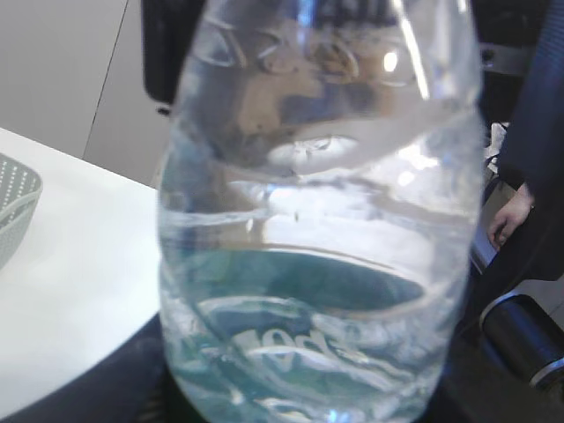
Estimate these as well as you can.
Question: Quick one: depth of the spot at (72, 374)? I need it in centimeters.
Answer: About 36 cm from the camera.

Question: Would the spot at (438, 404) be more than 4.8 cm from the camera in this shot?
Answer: Yes

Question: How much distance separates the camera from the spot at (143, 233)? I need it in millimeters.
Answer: Depth: 565 mm.

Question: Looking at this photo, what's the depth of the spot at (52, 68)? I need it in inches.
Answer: Around 63 in.

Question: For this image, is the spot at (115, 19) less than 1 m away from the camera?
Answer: No

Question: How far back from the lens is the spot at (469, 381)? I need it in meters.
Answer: It's roughly 0.07 m from the lens.

